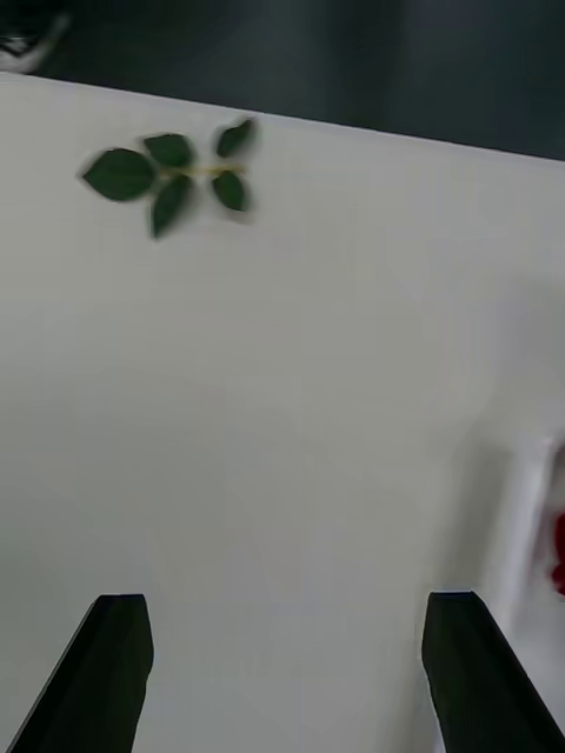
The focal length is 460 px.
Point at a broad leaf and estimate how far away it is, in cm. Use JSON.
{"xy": [112, 173], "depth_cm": 39.0}
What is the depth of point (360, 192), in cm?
35.7
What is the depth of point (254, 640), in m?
0.318
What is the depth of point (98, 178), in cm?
39.3
